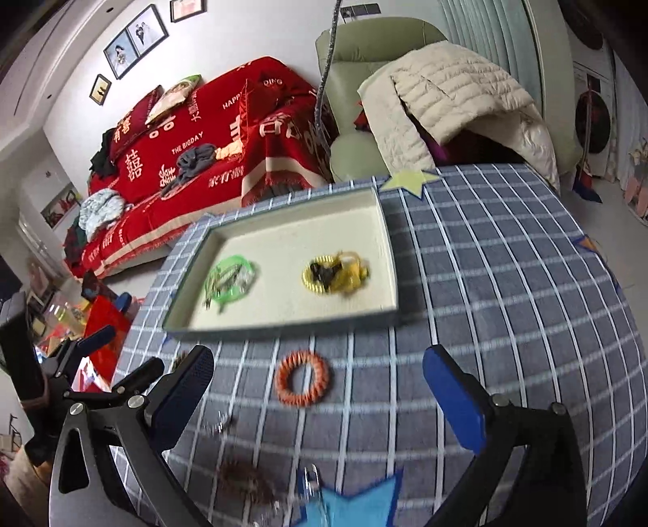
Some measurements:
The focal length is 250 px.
[request] Identify whichever of the point at (267,387) and the point at (121,164) lies farther from the camera.
[reply] the point at (121,164)
[request] In this picture, how far from the camera is the point at (420,306)? (in inches)
[reply] 9.0 inches
[request] Next: the point at (524,282) or the point at (123,372), which is closer to the camera?
[reply] the point at (524,282)
[request] If you stretched a string from the point at (267,387) straight to the point at (123,372), how long would it be? (in inches)
[reply] 11.0 inches
[request] Kindly provide the distance between the point at (524,282) and the point at (150,332). (in inches)
[reply] 20.3 inches
[request] Depth of the point at (460,453) from the viewer? (in inches)
[reply] 5.1 inches
